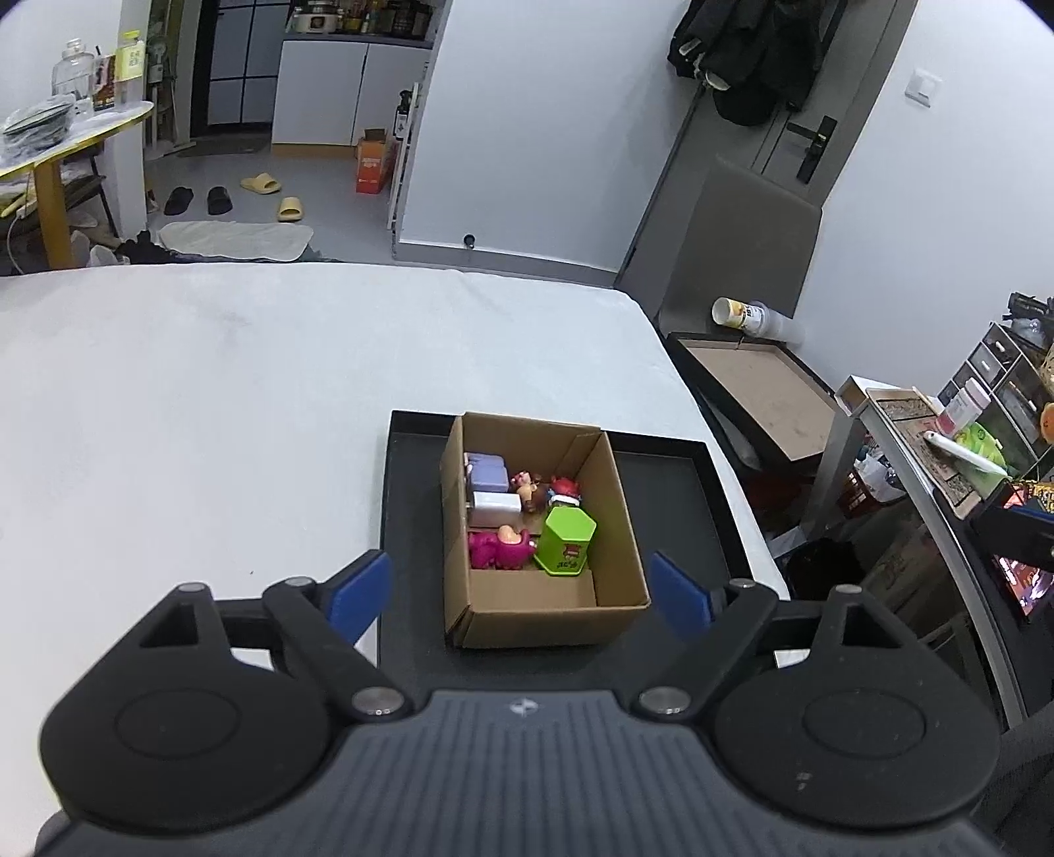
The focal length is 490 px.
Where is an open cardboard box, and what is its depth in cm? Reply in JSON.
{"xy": [612, 527], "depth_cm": 46.0}
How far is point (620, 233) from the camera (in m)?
1.83
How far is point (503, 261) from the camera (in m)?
1.81
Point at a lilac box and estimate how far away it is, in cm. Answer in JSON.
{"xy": [487, 472], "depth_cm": 48.5}
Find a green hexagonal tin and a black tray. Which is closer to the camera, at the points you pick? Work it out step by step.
Green hexagonal tin: pixel (566, 543), depth ≈ 45.2 cm
Black tray: pixel (678, 501), depth ≈ 60.9 cm
Depths: 45.2 < 60.9
Answer: green hexagonal tin
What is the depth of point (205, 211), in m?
1.65
